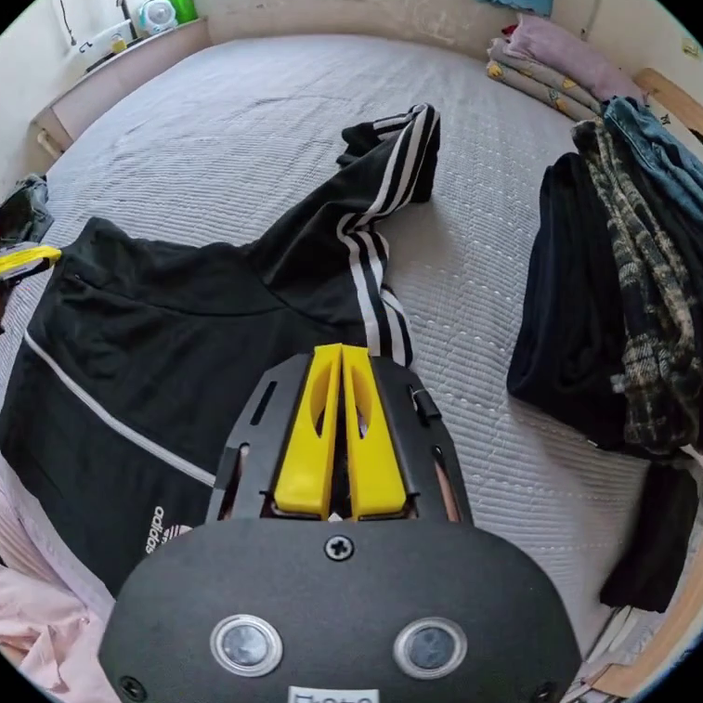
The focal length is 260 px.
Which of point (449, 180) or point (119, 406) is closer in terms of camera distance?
point (119, 406)

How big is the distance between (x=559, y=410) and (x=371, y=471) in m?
0.235

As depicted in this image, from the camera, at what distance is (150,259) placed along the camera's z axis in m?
0.253

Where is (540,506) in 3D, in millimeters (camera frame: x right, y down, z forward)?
(202, 164, 204)

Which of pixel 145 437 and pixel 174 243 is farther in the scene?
pixel 174 243

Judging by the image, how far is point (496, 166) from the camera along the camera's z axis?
0.341 m

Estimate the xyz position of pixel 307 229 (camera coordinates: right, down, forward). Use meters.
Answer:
(-0.045, -0.126, 0.250)

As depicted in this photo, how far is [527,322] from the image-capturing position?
0.813ft

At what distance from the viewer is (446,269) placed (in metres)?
0.274

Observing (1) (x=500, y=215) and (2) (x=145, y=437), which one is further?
(1) (x=500, y=215)

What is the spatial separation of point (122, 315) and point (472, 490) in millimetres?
425

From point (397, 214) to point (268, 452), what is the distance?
1.022 feet

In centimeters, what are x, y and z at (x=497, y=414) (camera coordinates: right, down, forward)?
(14.5, 6.2, 23.1)

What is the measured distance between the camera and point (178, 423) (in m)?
0.212

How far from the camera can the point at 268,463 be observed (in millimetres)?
66

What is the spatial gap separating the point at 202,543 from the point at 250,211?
351mm

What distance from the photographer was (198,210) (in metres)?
0.294

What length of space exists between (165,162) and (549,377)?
0.664m

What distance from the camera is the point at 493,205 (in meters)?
0.309

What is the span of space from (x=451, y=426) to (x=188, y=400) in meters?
0.251

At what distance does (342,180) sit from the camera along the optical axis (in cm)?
26.1
